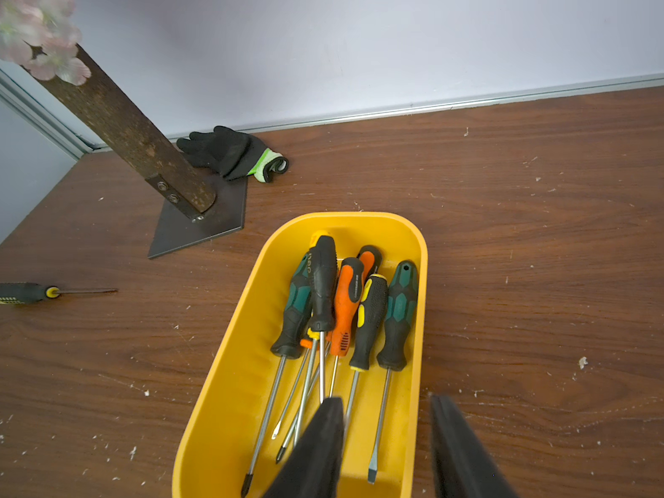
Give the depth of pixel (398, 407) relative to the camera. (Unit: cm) 23.8 centimeters
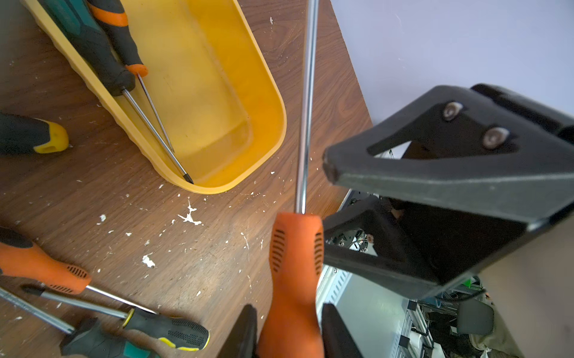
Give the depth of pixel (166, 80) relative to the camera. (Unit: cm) 22.4 centimeters
